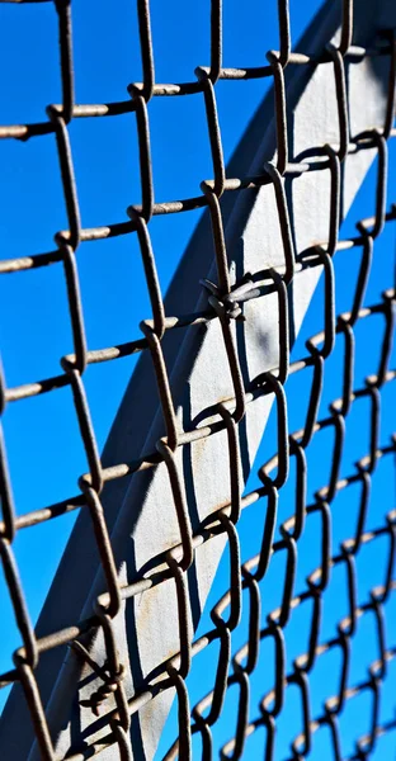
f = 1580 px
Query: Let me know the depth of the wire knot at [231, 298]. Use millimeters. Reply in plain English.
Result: 738 millimetres from the camera.
